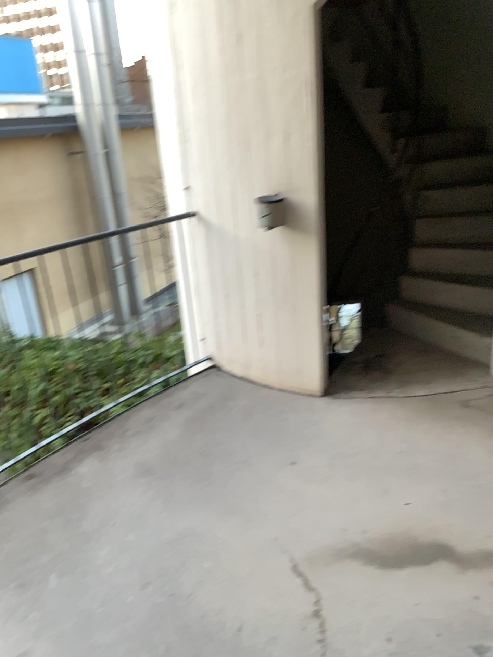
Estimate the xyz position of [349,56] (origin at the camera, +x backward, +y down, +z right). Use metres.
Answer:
(-4.09, -1.98, 0.77)

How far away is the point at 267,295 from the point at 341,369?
74 centimetres

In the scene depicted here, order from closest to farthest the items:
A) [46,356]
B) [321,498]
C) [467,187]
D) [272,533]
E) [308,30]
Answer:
[272,533], [321,498], [308,30], [46,356], [467,187]

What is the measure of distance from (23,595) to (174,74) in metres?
2.74

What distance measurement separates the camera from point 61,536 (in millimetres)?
2203

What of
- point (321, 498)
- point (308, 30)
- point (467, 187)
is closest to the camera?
point (321, 498)

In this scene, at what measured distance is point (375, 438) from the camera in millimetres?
2717

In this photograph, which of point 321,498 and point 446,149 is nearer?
point 321,498

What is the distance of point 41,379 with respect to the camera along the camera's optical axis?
276 centimetres

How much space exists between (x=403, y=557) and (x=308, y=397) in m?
1.26

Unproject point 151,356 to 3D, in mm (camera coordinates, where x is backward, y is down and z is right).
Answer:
(-3336, 216, -571)

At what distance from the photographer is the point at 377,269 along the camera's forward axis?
159 inches

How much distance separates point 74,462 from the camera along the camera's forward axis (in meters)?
2.68

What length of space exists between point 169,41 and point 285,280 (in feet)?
5.00

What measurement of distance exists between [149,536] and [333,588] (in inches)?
29.4

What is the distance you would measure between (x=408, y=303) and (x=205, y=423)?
75.8 inches

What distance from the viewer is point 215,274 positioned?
3406 millimetres

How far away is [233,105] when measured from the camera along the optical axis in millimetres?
2900

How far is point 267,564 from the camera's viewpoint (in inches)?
79.1

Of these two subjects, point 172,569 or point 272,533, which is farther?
point 272,533

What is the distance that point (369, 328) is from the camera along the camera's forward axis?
4.16 metres

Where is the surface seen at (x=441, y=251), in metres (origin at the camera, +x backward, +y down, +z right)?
(-4.00, -0.51, 1.43)

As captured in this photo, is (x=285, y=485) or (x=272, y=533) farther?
(x=285, y=485)
